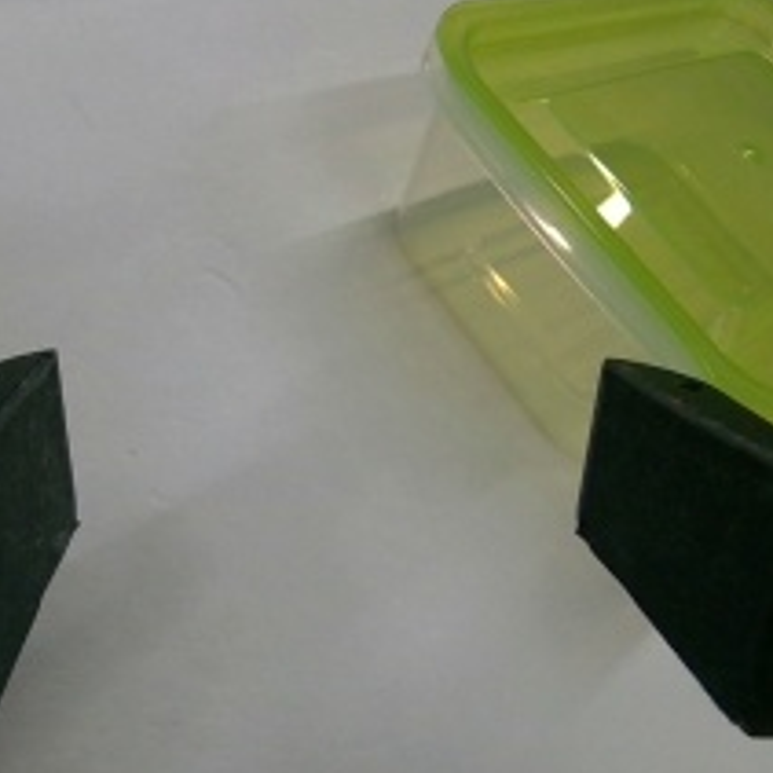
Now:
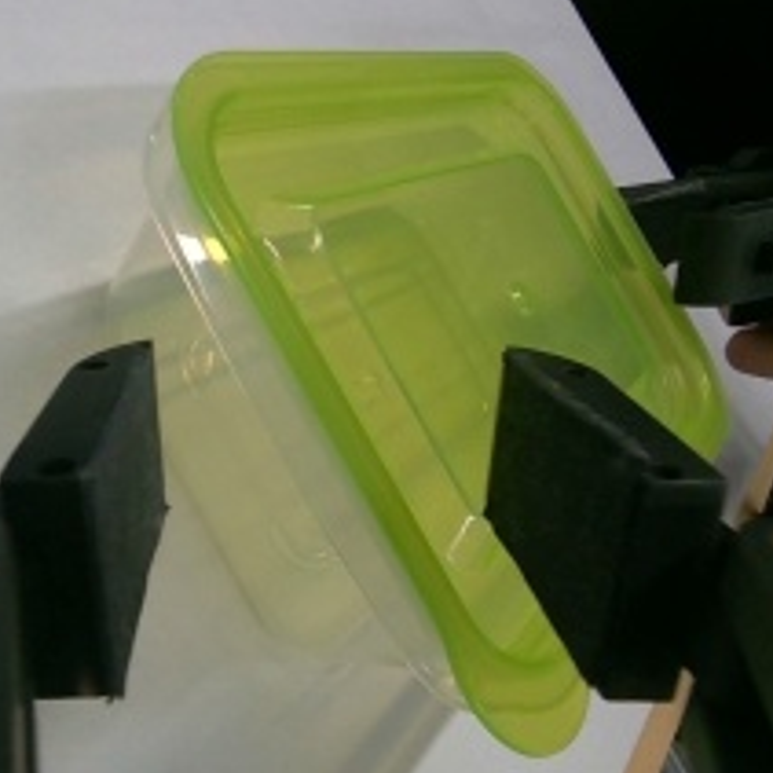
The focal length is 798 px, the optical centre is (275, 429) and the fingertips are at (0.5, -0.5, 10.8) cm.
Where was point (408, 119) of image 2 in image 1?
[628, 36]
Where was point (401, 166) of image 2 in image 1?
[626, 72]
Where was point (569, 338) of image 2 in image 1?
out of view
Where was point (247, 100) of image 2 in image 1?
[491, 31]
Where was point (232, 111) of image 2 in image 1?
[483, 39]
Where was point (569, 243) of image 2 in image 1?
out of view
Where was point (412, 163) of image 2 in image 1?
[641, 64]
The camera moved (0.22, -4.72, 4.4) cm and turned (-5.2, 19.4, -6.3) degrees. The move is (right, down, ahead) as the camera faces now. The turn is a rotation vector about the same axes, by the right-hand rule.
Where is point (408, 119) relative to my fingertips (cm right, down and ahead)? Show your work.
In image 1: (628, 36)
Lens distortion: small
With the camera's turn undone = (628, 36) rotated by (5.2, -19.4, 6.3) degrees = (388, 9)
Shift in y = 9 - 119 = -110 px
Pixels from centre = 9 - 429 = -420 px
Depth = (focal length * move down - pixels from centre * move ahead) / shift = (798 * (-4.72) - (-420) * 4.4) / (-110) = (-3766.56 - (-1848)) / (-110) = -1918.56 / (-110) = 17.4 cm
Right of the camera = (x - centre x) * depth / focal length = (408 - 275) * 17.4 / 798 = 2.9 cm
Down from the camera = (y - centre y) * depth / focal length = (119 - 429) * 17.4 / 798 = -6.8 cm
From the fingertips = (right, down, depth) - fingertips = (2.9, -6.8, 17.4) - (0.5, -0.5, 10.8) = (2.4, -6.3, 6.6) cm
Is that point where the fingertips would close? no
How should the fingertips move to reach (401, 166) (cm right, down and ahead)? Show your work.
In image 1: (626, 72)
Lens distortion: small
With the camera's turn undone = (626, 72) rotated by (5.2, -19.4, 6.3) degrees = (382, 44)
Shift in y = 44 - 166 = -122 px
Pixels from centre = 44 - 429 = -385 px
Depth = (focal length * move down - pixels from centre * move ahead) / shift = (798 * (-4.72) - (-385) * 4.4) / (-122) = (-3766.56 - (-1694)) / (-122) = -2072.56 / (-122) = 17.0 cm
Right of the camera = (x - centre x) * depth / focal length = (401 - 275) * 17.0 / 798 = 2.7 cm
Down from the camera = (y - centre y) * depth / focal length = (166 - 429) * 17.0 / 798 = -5.6 cm
From the fingertips = (right, down, depth) - fingertips = (2.7, -5.6, 17.0) - (0.5, -0.5, 10.8) = (2.2, -5.1, 6.2) cm
Is that point where the fingertips would close? no
